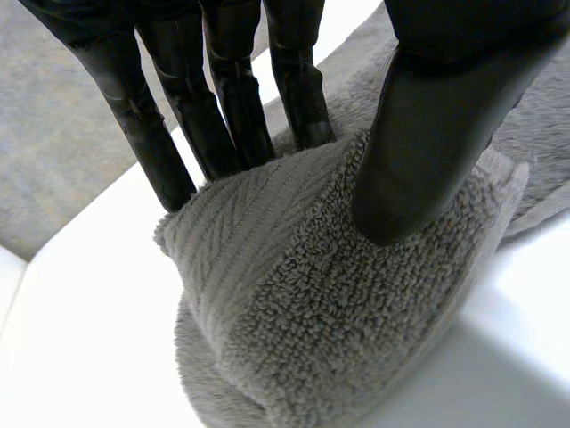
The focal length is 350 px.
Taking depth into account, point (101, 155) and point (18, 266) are 22.8 centimeters apart.
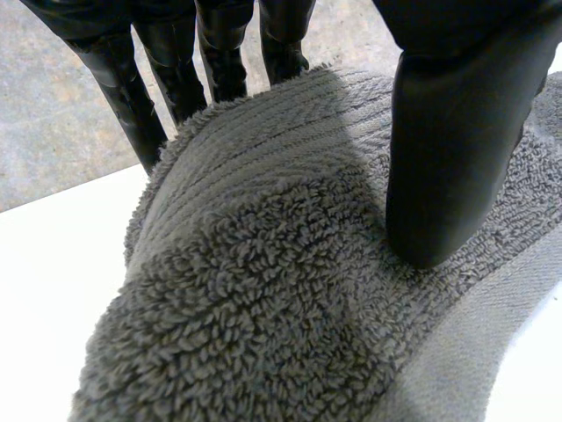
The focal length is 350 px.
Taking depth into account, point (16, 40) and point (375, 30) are 67.0 centimeters apart.
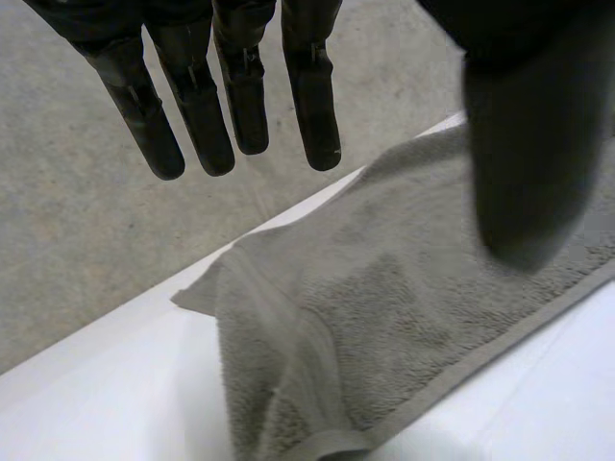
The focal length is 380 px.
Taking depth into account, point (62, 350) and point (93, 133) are 30.4 centimeters apart.
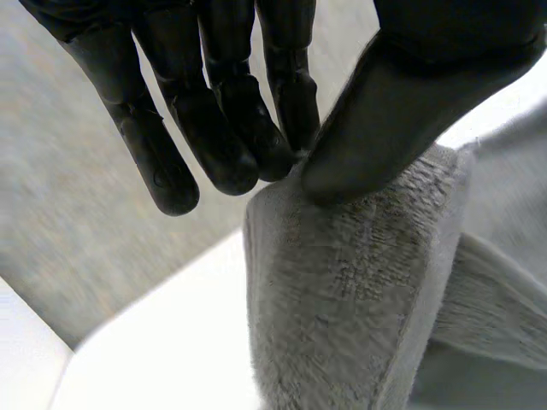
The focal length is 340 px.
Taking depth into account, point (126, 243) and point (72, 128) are 22.7 centimeters apart.
